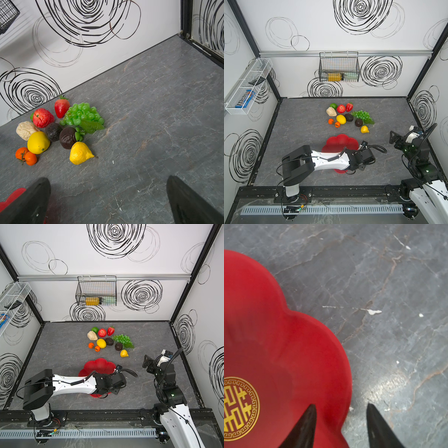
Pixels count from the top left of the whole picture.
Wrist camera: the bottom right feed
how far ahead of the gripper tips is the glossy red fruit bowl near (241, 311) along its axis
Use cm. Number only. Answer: 5.7
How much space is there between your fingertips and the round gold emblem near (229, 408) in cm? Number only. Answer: 12.1
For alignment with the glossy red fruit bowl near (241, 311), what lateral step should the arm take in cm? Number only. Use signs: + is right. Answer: -9.4
